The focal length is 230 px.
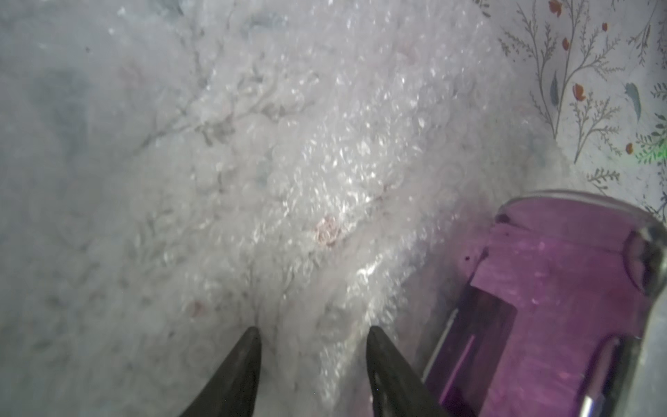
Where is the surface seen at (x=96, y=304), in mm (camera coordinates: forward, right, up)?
(77, -73, -30)

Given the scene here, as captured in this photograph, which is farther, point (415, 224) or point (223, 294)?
point (415, 224)

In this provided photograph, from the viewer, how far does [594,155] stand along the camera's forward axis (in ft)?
0.469

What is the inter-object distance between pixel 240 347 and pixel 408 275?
0.074m

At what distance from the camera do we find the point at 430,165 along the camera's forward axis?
114mm

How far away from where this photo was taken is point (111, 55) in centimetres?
8.4

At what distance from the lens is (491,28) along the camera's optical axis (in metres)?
0.130

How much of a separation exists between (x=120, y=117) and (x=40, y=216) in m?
0.039

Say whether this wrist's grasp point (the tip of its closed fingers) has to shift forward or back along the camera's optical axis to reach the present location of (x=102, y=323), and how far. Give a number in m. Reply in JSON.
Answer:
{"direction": "back", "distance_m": 0.018}

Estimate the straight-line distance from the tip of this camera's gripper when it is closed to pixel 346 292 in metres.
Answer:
0.021

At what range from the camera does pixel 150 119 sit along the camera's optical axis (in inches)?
3.37

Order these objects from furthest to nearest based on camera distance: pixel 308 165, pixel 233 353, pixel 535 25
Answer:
pixel 535 25 → pixel 308 165 → pixel 233 353

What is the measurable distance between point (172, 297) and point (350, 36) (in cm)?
12.6

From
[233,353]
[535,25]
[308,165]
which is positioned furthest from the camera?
[535,25]

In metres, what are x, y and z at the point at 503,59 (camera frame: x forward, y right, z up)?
(0.130, 0.105, 0.077)

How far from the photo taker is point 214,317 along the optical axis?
0.085 metres

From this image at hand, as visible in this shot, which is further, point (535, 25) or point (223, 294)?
point (535, 25)

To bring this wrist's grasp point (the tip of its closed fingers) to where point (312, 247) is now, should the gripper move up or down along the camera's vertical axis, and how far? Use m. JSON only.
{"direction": "up", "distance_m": 0.035}

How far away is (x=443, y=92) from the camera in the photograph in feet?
0.390

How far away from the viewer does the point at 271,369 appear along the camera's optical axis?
88mm

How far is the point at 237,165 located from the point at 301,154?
26mm

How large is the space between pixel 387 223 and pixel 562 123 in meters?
0.130

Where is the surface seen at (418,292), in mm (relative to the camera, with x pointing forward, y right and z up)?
(106, 46, -36)

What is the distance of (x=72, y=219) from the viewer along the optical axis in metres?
0.078

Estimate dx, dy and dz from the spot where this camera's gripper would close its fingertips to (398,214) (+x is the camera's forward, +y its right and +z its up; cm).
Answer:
(1.2, 3.7, 4.7)

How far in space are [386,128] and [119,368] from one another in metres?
0.134
